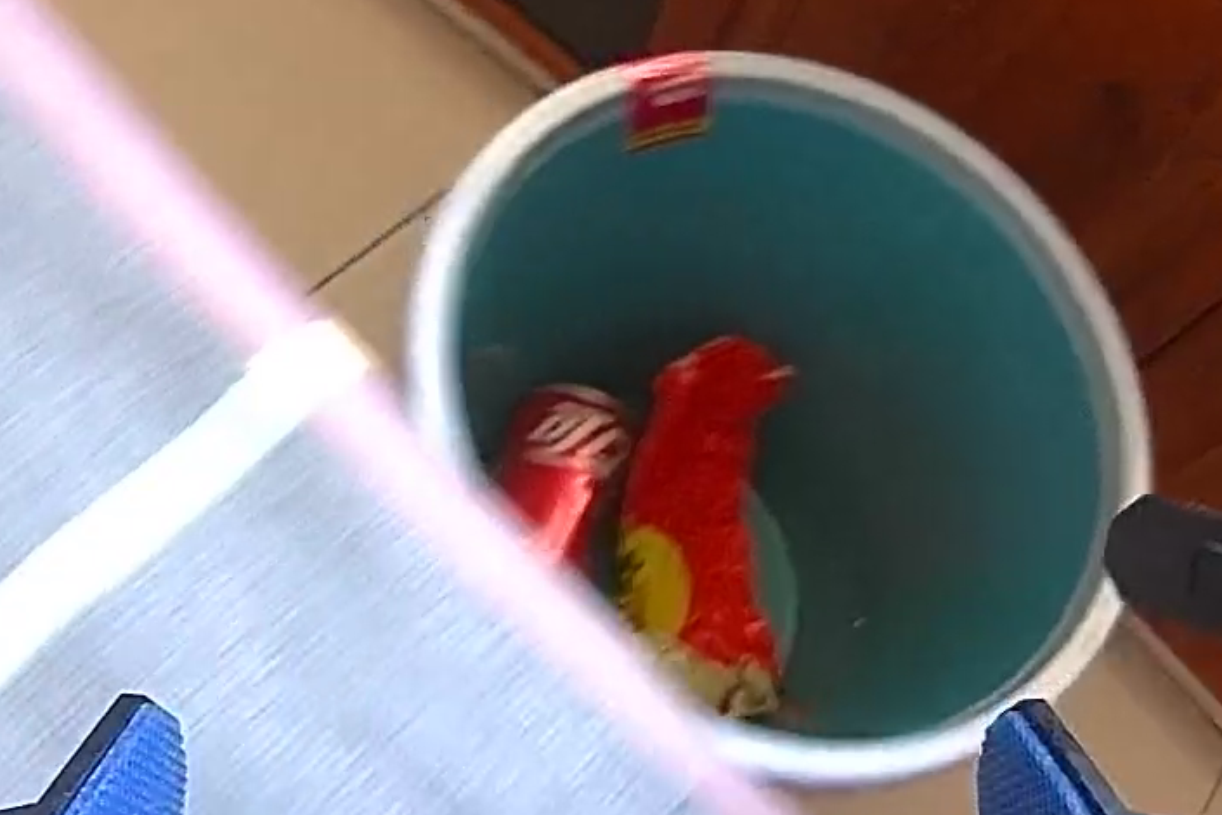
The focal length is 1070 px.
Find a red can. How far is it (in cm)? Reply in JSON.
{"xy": [571, 439], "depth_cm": 45.3}
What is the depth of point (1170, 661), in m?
0.72
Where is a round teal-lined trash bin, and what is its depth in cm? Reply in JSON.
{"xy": [955, 439], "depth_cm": 40.8}
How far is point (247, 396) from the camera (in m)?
0.21
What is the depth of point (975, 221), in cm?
35.5
